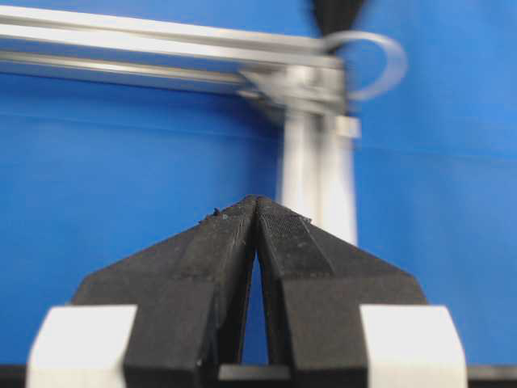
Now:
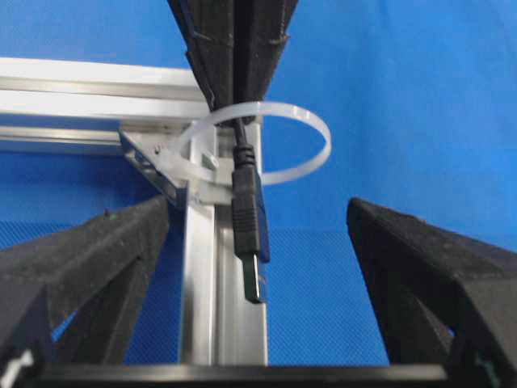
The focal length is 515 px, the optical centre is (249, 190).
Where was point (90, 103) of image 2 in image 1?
[218, 51]
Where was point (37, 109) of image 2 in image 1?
[183, 51]
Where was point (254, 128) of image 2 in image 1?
[332, 72]
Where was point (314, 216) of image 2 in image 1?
[372, 141]
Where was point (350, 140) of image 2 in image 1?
[398, 96]
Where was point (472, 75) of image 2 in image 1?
[490, 60]
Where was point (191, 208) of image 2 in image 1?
[291, 115]
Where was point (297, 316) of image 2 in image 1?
[362, 200]
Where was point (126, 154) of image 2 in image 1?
[237, 91]
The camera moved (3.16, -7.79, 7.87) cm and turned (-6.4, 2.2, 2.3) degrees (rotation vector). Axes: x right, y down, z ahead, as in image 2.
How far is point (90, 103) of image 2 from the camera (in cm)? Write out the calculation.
Same point in image 1: (218, 51)
Lens distortion: small
With the camera's turn undone = (218, 51) rotated by (6.4, -2.2, -2.3) degrees = (190, -12)
Disparity in y = -12 - 103 = -115 px
Pixels from centre = -12 - 190 = -202 px
Depth = (focal length · move down - pixels from centre · move ahead) / disparity = (515 · (-7.79) - (-202) · 7.87) / (-115) = (-4011.85 - (-1589.74)) / (-115) = -2422.11 / (-115) = 21.1 cm
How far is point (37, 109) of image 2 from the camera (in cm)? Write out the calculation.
Same point in image 1: (183, 51)
Lens distortion: small
With the camera's turn undone = (183, 51) rotated by (6.4, -2.2, -2.3) degrees = (153, -11)
Disparity in y = -11 - 109 = -120 px
Pixels from centre = -11 - 190 = -201 px
Depth = (focal length · move down - pixels from centre · move ahead) / disparity = (515 · (-7.79) - (-201) · 7.87) / (-120) = (-4011.85 - (-1581.87)) / (-120) = -2429.98 / (-120) = 20.2 cm
